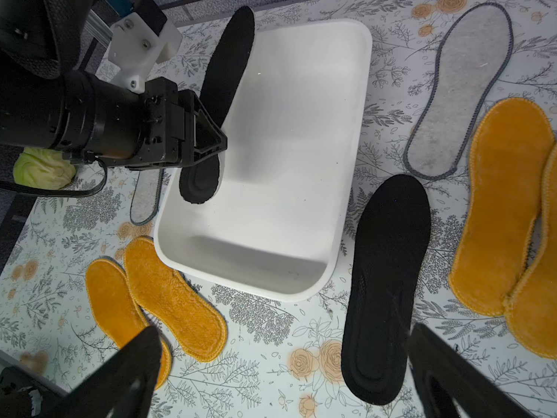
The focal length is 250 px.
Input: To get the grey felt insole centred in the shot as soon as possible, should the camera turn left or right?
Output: right
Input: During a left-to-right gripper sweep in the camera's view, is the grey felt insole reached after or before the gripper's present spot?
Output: after
